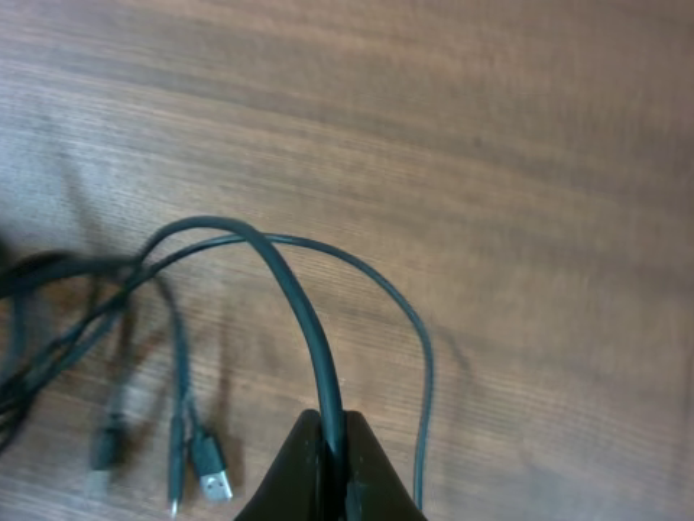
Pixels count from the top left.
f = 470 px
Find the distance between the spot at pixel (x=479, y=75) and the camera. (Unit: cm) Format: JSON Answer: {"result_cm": 27.7}
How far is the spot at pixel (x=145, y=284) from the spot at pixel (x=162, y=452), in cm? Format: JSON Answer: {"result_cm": 7.9}
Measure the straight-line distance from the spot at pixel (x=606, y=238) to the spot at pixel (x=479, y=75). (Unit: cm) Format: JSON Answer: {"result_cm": 11.7}
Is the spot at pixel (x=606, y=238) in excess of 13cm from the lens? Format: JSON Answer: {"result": true}
